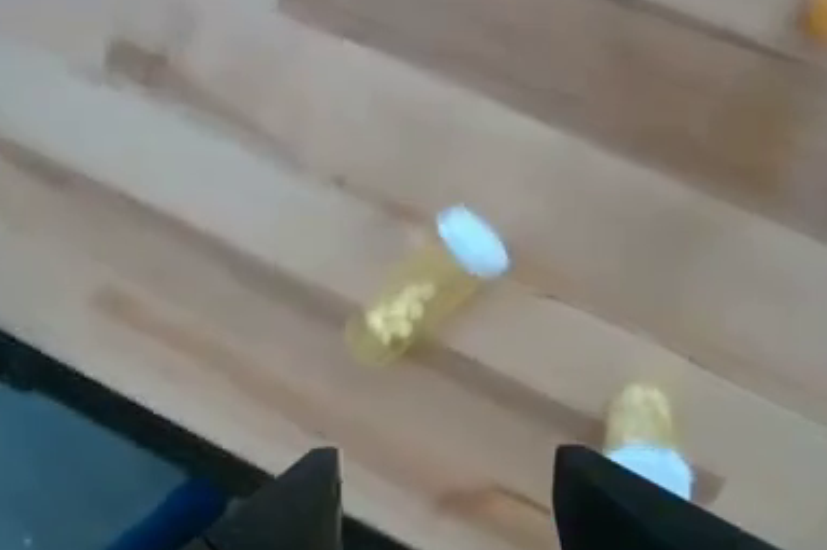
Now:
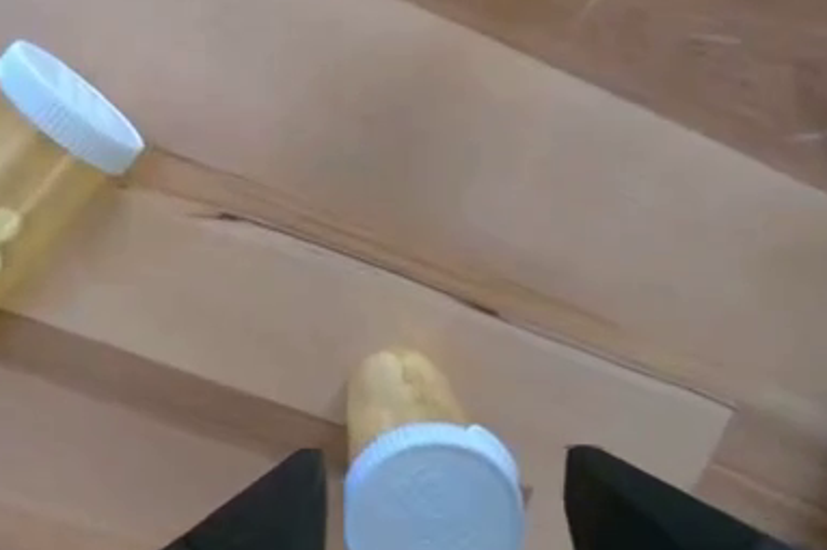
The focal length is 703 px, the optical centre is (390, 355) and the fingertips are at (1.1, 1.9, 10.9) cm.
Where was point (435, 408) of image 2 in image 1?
[659, 423]
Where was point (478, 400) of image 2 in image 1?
[689, 420]
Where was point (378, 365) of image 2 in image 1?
[630, 392]
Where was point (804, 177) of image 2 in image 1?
out of view
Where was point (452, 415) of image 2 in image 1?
[661, 436]
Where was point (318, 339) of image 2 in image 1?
[596, 372]
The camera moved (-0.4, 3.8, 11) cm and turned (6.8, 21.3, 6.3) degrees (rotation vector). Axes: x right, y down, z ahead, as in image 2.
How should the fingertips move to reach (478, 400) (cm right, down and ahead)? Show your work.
Match in image 1: (689, 420)
Lens distortion: small
Corrected for the turn = (689, 420) rotated by (-6.8, -21.3, -6.3) degrees = (423, 480)
Shift in y = 480 - 400 = 80 px
Pixels from centre = 480 - 355 = 125 px
Depth = (focal length * move down - pixels from centre * move ahead) / shift = (703 * 3.8 - 125 * 11) / 80 = (2671.4 - 1375) / 80 = 1296.4 / 80 = 16.2 cm
Right of the camera = (x - centre x) * depth / focal length = (478 - 390) * 16.2 / 703 = 2.0 cm
Down from the camera = (y - centre y) * depth / focal length = (400 - 355) * 16.2 / 703 = 1.0 cm
Offset = (right, down, depth) - fingertips = (2.0, 1.0, 16.2) - (1.1, 1.9, 10.9) = (0.9, -0.9, 5.3) cm
Between the fingers? no
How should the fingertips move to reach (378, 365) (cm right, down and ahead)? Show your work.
Match in image 1: (630, 392)
Lens distortion: small
Corrected for the turn = (630, 392) rotated by (-6.8, -21.3, -6.3) degrees = (368, 462)
Shift in y = 462 - 365 = 97 px
Pixels from centre = 462 - 355 = 107 px
Depth = (focal length * move down - pixels from centre * move ahead) / shift = (703 * 3.8 - 107 * 11) / 97 = (2671.4 - 1177) / 97 = 1494.4 / 97 = 15.4 cm
Right of the camera = (x - centre x) * depth / focal length = (378 - 390) * 15.4 / 703 = -0.3 cm
Down from the camera = (y - centre y) * depth / focal length = (365 - 355) * 15.4 / 703 = 0.2 cm
Offset = (right, down, depth) - fingertips = (-0.3, 0.2, 15.4) - (1.1, 1.9, 10.9) = (-1.4, -1.7, 4.5) cm
Between the fingers? no
